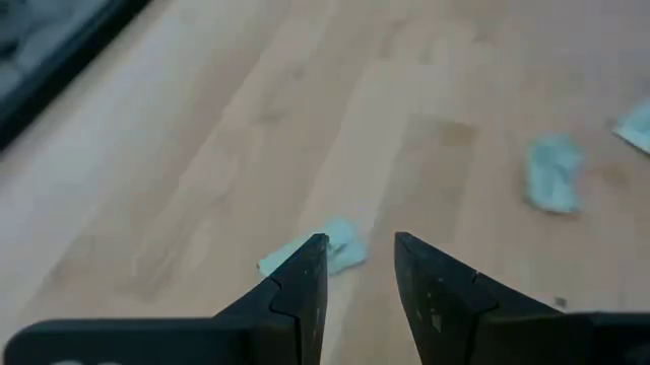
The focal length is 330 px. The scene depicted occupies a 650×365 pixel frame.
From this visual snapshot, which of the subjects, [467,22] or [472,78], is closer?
[472,78]

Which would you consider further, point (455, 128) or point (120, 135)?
point (120, 135)

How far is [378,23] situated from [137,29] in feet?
0.795

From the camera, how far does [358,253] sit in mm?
198

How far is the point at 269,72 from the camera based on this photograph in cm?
28.3

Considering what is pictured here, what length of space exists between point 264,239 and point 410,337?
10.3 centimetres

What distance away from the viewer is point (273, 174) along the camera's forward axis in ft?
0.763

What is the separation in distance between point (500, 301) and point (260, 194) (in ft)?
0.601

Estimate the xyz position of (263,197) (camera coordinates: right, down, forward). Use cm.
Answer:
(-4.4, 0.8, 22.5)

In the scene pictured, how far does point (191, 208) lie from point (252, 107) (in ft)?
0.308

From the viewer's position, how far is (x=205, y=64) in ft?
0.972

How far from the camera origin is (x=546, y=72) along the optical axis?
0.253 meters

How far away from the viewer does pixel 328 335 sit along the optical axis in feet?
0.589

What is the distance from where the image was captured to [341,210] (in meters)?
0.214

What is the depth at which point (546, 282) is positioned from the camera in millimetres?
181

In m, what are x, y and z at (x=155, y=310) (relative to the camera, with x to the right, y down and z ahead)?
(-0.103, 0.075, 0.195)

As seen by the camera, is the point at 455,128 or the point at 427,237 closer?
the point at 427,237
